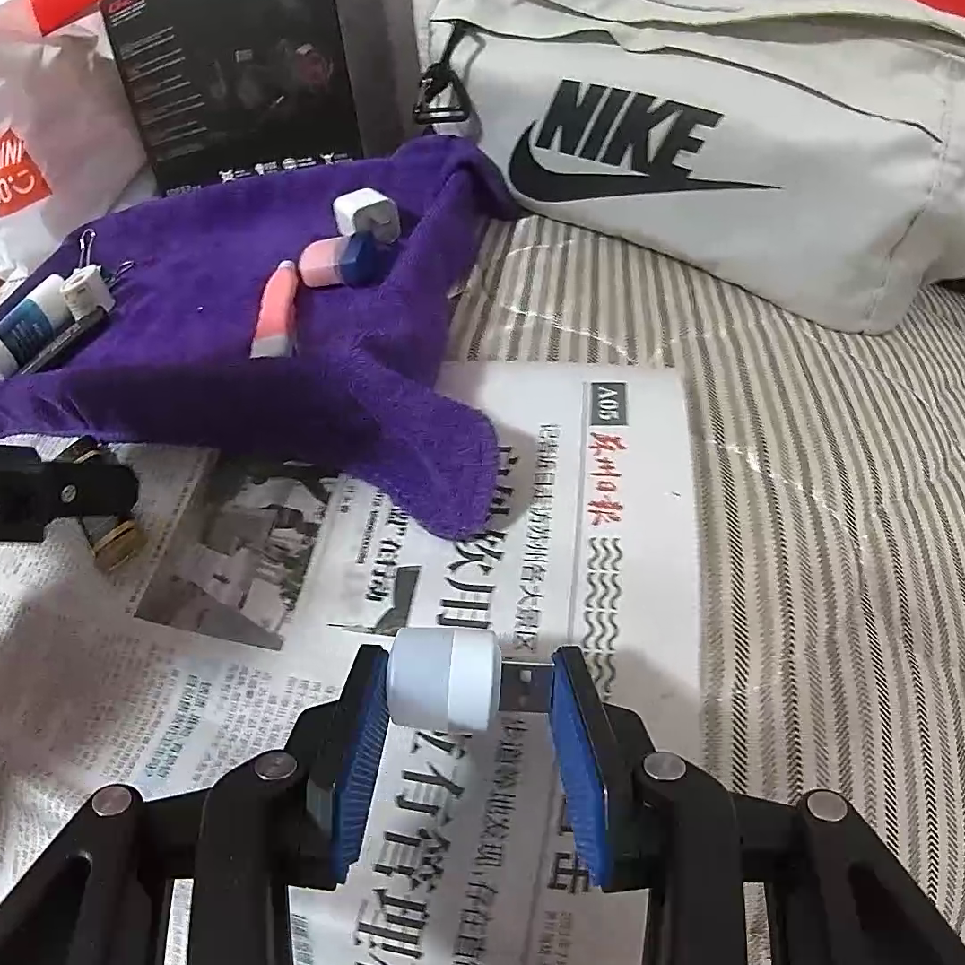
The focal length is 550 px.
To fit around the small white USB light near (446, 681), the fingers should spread 0.023 m.
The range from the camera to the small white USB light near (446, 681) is 0.105 m.
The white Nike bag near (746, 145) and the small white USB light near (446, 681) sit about 0.235 m from each other.
